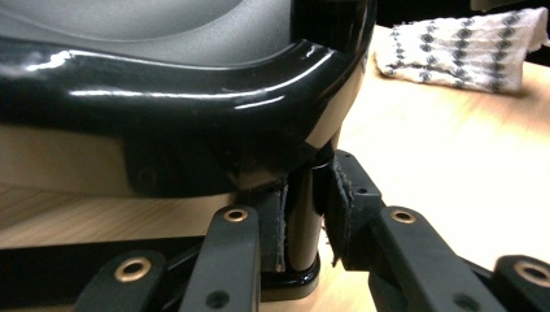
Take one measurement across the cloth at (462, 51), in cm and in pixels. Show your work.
Physical size ≈ 7.0 cm
Edges: (459, 19), (467, 88)
Size in the image = √((467 - 459)² + (88 - 19)²) = 69 px
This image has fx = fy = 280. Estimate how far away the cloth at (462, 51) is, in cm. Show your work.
Distance = focal length · physical size / size in the image = 280 · 7.0 / 69 = 28.4 cm
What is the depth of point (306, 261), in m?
0.10
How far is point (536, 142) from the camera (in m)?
0.22
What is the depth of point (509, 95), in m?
0.28
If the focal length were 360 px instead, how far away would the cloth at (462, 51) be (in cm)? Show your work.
Distance = focal length · physical size / size in the image = 360 · 7.0 / 69 = 36.5 cm
